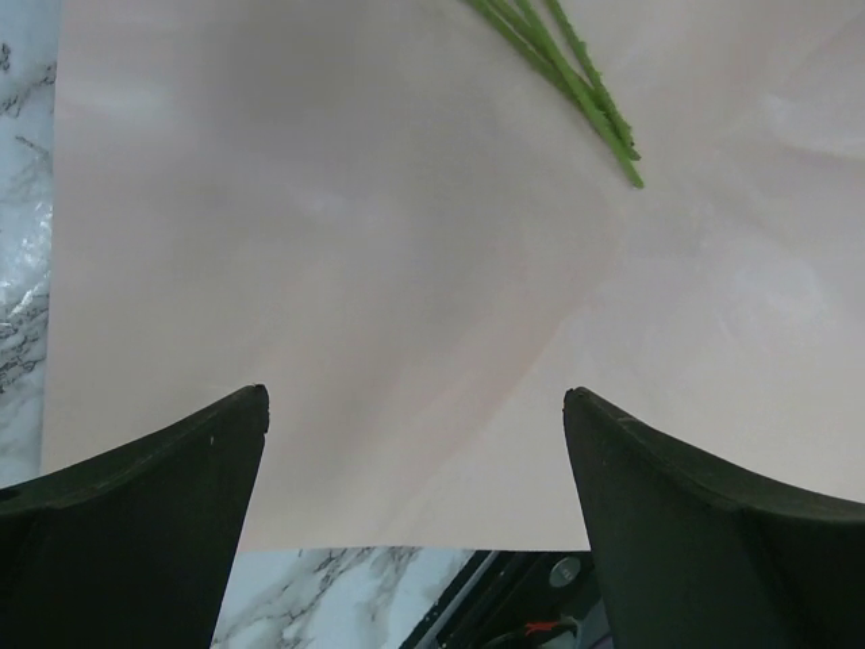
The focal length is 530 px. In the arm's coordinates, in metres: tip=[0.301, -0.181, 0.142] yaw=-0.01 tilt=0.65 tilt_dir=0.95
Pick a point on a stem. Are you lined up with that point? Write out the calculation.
Stem: at (599, 121)
Spot straight below the gripper: (321, 286)
Gap right in the image ≈ 0.152 m
Gap up in the image ≈ 0.075 m
Image right, in the arm's axes = (cos(yaw), sin(yaw)) = (cos(-0.01), sin(-0.01)) = (1.000, -0.010)
Image up, in the arm's axes = (-sin(yaw), cos(yaw)) = (0.010, 1.000)
Move = gap right × image right + gap up × image up = 0.152 × (1.000, -0.010) + 0.075 × (0.010, 1.000) = (0.153, 0.073) m
New position = tip + move = (0.301, -0.181) + (0.153, 0.073) = (0.454, -0.108) m
Length of the move = √(0.153² + 0.073²) = 0.170 m
Lined up (within 0.02 m)? 0.170 ≥ 0.02, so no
